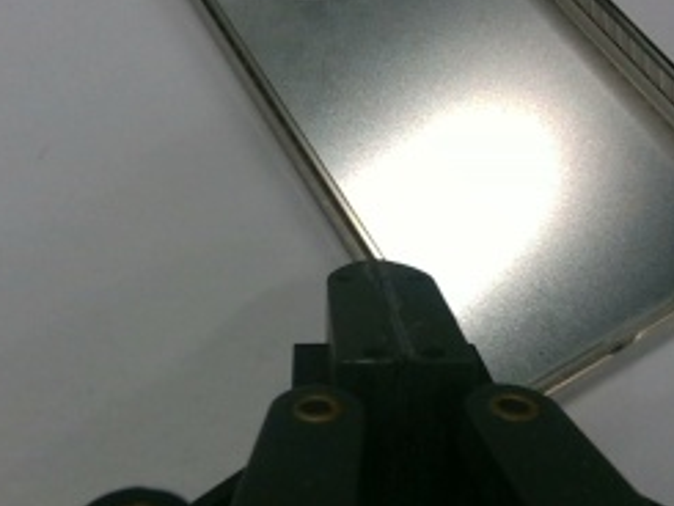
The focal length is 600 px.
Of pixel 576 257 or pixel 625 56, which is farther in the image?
pixel 625 56

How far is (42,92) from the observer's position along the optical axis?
0.140 meters

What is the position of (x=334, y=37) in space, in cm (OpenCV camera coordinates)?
(-0.1, -5.2, 14.7)

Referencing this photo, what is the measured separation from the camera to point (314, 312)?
4.59 inches

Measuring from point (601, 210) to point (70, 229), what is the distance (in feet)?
0.365

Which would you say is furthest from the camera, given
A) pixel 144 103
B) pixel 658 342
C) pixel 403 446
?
pixel 144 103

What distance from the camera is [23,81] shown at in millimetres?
142

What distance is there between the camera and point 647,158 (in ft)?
0.431

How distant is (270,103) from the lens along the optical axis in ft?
0.453

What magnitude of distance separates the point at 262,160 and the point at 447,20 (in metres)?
0.060

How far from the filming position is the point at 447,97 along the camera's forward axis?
139mm

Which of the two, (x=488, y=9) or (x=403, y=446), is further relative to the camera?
(x=488, y=9)

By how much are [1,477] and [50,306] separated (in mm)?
32

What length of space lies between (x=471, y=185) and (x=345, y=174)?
0.089 ft

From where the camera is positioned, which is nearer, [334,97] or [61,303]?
[61,303]

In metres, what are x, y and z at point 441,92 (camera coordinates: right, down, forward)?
(0.024, -0.037, 0.139)

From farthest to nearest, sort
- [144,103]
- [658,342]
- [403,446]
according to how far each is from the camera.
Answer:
1. [144,103]
2. [658,342]
3. [403,446]

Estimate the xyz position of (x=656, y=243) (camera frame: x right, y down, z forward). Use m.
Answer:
(0.065, -0.002, 0.122)

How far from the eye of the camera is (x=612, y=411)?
0.108 m

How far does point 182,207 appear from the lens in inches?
4.99

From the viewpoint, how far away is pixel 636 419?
10.7 centimetres

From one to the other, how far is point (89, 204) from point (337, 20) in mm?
74

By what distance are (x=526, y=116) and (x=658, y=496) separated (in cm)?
8.1
